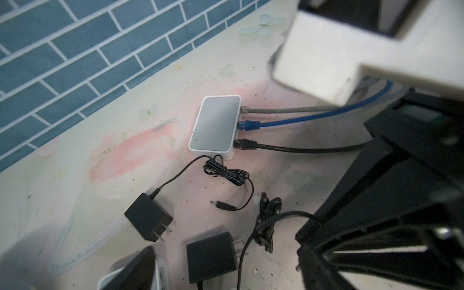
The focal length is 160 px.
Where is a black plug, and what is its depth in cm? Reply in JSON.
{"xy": [148, 218], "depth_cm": 20.4}
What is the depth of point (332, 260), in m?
0.10
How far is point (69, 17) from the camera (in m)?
0.31
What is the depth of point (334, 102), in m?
0.06
